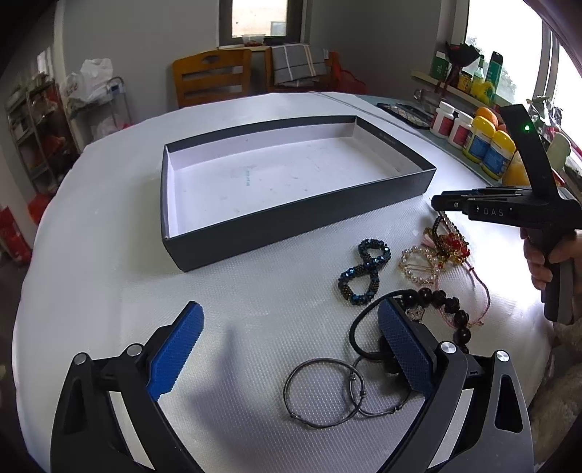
Question: How far does the empty dark box located at (301, 222) lie from the point of view of this shot?
Answer: Approx. 18.2 cm

Question: How far does the wooden chair located at (213, 78) lie from the point of view of this shot?
Answer: Approx. 87.8 cm

Question: How far does the surface at (359, 150) lie from the point of view of this shot?
Answer: Approx. 30.8 cm

Question: How far does the surface at (358, 402) lie from the point of view of this shot?
Answer: Approx. 10.9 cm

Question: How far does the surface at (429, 288) lie from the point of view of this shot?
Answer: Approx. 15.1 cm

Question: How far does the surface at (243, 106) lie from the point of view of this shot?
Answer: Approx. 44.3 cm

Question: The surface at (185, 298) vs the surface at (436, 98), which is nearer the lens?
Answer: The surface at (185, 298)

